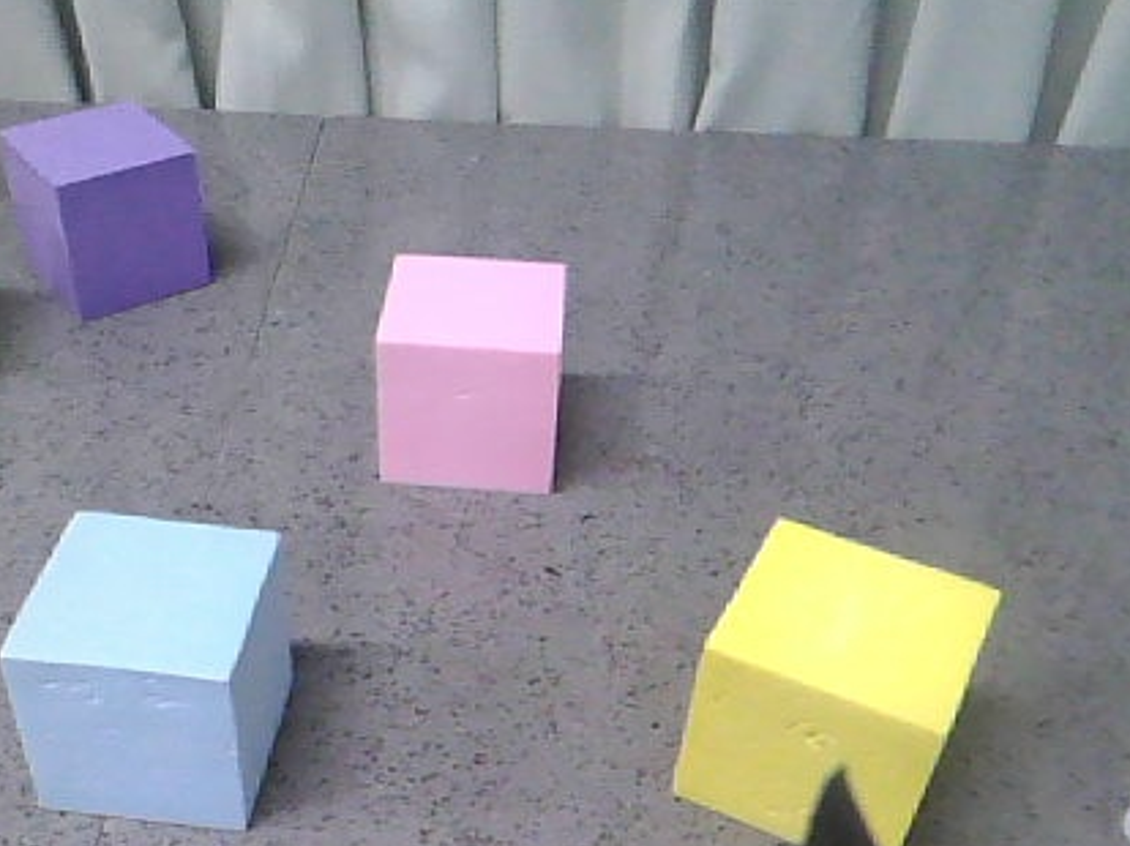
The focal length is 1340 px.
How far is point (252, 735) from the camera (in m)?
0.364
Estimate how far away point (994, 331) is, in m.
0.569
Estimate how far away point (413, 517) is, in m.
0.471
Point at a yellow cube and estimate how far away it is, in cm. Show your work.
Pixel: (844, 645)
Endpoints: (773, 831), (878, 553)
Span in the image = √((878 − 773)² + (831 − 553)²) = 297 px
True span ≈ 8.1 cm
Depth = focal length × true span ÷ span in the image = 1340 × 8.1 ÷ 297 = 36.5 cm
